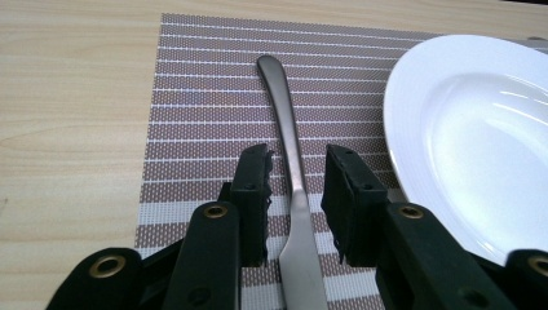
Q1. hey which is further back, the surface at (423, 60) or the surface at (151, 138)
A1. My answer is the surface at (423, 60).

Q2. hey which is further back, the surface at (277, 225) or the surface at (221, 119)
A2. My answer is the surface at (221, 119).

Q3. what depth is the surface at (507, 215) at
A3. 17.4 centimeters from the camera.

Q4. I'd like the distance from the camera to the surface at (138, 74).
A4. The camera is 18.3 centimeters from the surface at (138, 74).

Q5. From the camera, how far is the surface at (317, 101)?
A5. It's roughly 19.8 centimeters from the lens.

